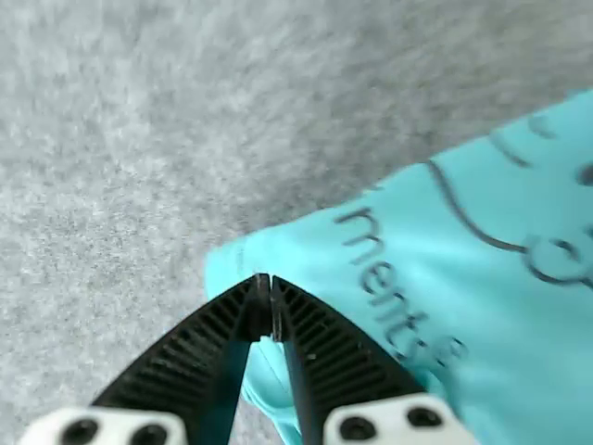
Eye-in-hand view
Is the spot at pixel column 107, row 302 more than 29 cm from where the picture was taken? no
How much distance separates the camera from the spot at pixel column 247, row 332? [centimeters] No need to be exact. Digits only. 12
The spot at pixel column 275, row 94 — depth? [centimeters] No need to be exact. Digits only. 17
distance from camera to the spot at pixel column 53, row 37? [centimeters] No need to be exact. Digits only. 18
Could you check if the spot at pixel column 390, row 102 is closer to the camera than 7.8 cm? no
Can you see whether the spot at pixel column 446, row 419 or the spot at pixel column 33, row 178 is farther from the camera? spot at pixel column 33, row 178
